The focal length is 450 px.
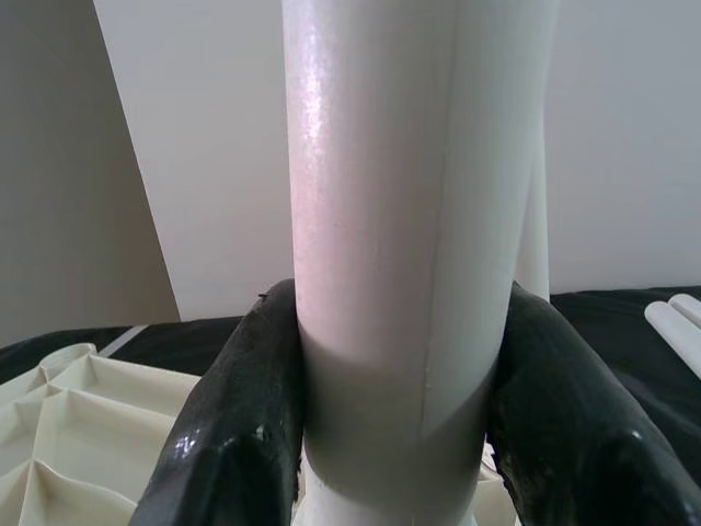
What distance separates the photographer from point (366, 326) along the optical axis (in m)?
0.062

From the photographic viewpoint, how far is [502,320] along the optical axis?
6.7 cm

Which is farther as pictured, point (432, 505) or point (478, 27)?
point (432, 505)

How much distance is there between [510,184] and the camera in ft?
0.197

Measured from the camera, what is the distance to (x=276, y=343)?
0.069 m

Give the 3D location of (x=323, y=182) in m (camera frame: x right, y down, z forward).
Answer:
(-0.004, -0.010, 0.061)

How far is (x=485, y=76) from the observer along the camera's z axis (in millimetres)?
55

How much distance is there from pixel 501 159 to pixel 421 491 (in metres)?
0.053

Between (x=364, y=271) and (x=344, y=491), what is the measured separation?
41mm

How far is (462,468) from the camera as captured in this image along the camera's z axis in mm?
73

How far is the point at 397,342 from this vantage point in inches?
2.42

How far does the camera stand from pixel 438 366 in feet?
0.205

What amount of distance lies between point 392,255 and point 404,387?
0.064ft

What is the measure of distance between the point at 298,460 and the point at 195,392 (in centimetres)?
1.9

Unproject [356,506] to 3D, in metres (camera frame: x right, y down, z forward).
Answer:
(0.001, 0.043, 0.076)

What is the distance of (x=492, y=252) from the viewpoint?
2.40 inches

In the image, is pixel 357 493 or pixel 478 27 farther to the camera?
pixel 357 493

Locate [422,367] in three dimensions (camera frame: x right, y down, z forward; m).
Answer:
(0.010, 0.015, 0.062)
